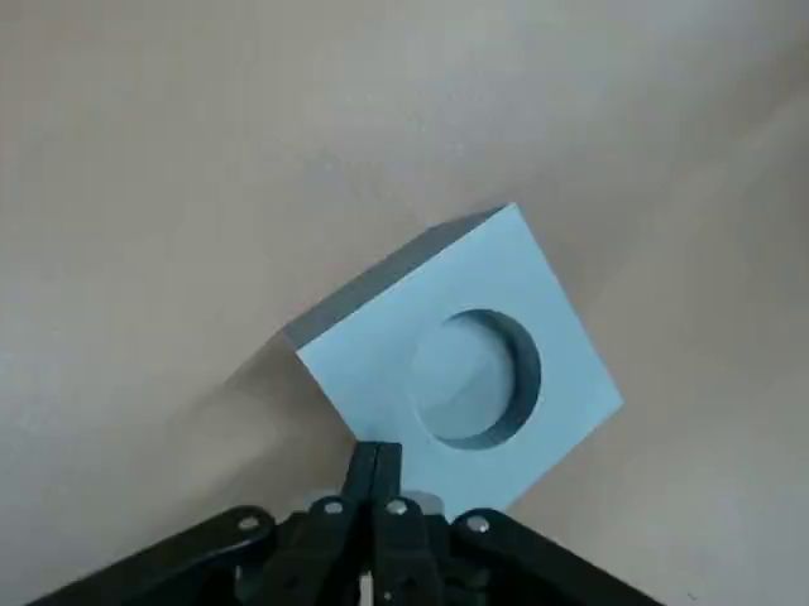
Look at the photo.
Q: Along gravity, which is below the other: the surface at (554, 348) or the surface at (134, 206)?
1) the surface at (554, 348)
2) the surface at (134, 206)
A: 2) the surface at (134, 206)
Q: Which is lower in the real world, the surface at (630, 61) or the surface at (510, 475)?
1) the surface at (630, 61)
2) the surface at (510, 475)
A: 1) the surface at (630, 61)
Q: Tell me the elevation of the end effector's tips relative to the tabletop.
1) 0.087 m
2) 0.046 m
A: 1) 0.087 m
